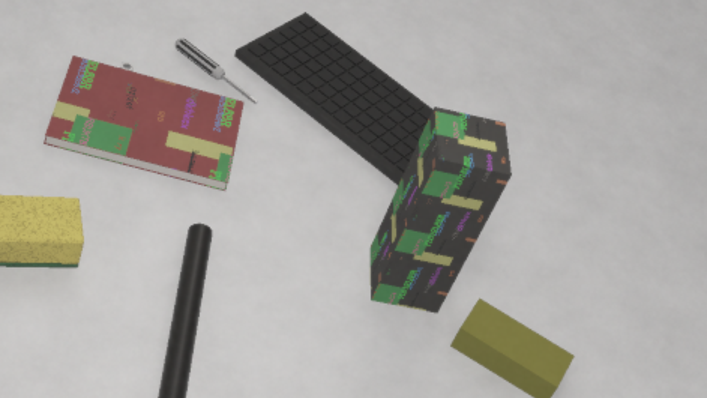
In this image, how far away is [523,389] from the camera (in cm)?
135.5

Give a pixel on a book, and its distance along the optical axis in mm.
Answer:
(146, 123), 1440 mm

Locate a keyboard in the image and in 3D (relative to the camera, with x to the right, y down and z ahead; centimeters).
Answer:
(341,92), at (-1.4, -12.4, 157.0)

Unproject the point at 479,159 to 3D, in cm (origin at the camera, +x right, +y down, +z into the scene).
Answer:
(11.7, -3.6, 125.1)

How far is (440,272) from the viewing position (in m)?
1.348

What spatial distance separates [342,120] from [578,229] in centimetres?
29.8

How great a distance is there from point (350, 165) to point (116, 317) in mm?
357

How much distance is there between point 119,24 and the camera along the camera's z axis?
1.558 meters

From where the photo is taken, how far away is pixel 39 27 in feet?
4.970

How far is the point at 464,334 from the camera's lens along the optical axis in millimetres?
1350

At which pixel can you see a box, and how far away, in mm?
[439,209], 1283 mm

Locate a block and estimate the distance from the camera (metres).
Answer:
(512,352), 1.346 metres

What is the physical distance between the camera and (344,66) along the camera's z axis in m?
1.599

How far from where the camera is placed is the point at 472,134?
4.179 ft

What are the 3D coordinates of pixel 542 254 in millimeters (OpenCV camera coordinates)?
(211, 62, 1502)

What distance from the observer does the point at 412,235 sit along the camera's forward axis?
1309 mm
